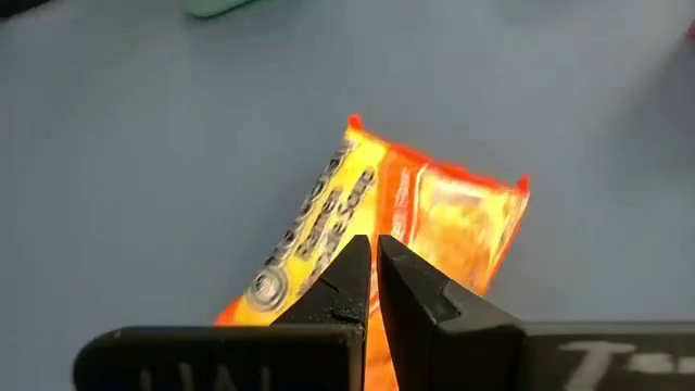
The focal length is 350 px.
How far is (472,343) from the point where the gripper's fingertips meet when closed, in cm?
6.1

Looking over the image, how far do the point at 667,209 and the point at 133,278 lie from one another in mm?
325

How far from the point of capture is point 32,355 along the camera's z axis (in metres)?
0.217

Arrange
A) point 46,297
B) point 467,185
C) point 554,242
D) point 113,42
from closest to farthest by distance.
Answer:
point 467,185
point 554,242
point 46,297
point 113,42

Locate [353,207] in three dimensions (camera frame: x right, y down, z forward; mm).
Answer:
(5, 7, 173)

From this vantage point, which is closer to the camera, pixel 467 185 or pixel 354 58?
pixel 467 185

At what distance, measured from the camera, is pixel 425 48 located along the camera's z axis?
0.279m

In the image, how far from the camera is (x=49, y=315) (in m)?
0.227

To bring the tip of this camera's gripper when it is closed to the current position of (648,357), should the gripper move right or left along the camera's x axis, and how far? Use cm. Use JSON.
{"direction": "right", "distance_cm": 2.1}

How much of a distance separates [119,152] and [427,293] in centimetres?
28.8

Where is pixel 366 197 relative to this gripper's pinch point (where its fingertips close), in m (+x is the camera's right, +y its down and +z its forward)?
(0.000, -0.017, 0.065)

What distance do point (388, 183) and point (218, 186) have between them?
13.4 cm

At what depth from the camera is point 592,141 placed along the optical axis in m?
0.224

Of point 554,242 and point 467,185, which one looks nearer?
point 467,185

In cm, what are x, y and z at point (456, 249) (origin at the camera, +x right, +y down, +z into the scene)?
(5.3, 2.6, 16.8)

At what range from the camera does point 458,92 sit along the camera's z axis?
0.837 ft

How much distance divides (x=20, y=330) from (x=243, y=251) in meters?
0.152

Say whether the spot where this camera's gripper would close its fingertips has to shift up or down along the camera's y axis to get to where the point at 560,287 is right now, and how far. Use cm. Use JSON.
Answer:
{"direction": "down", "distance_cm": 3.2}

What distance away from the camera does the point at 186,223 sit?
241 millimetres

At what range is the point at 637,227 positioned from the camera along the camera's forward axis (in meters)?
0.199

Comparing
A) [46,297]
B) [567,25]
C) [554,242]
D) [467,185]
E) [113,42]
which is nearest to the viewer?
[467,185]

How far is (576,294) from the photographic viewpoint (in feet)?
0.620

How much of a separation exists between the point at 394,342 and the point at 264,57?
27.5 centimetres

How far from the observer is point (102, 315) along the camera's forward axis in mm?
222

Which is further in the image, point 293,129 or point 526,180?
point 293,129

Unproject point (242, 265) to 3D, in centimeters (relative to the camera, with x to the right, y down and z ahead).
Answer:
(-6.3, 4.5, 22.3)

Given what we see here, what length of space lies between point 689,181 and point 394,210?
0.591 ft
